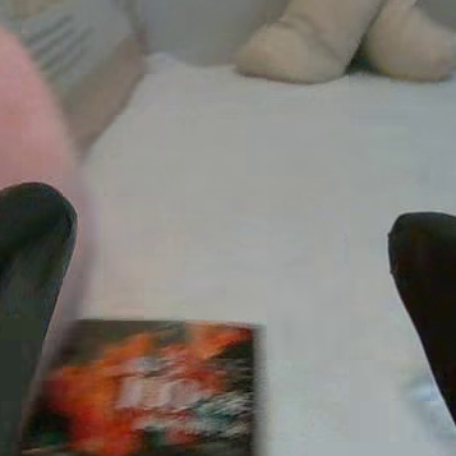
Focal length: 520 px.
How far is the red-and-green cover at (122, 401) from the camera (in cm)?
33.4
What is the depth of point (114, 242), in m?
0.518
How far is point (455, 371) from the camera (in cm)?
8.2
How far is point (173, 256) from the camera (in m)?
0.495
